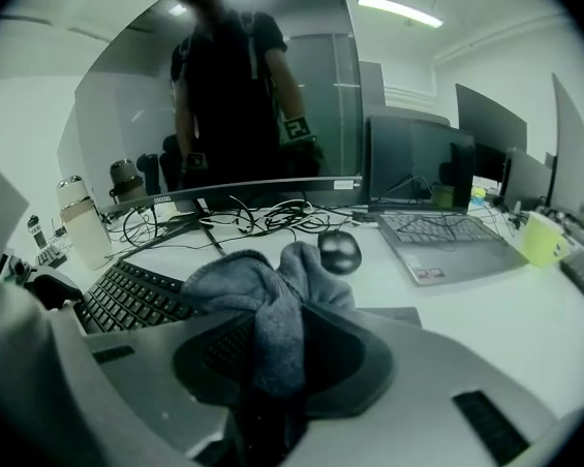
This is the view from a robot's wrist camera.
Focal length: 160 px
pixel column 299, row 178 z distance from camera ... 18.1 cm.
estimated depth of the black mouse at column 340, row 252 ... 20.1 cm.
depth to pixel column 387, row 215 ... 31.2 cm.
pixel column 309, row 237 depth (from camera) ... 28.7 cm.
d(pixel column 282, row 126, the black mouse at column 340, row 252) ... 17.2 cm.
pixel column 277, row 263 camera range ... 22.8 cm.
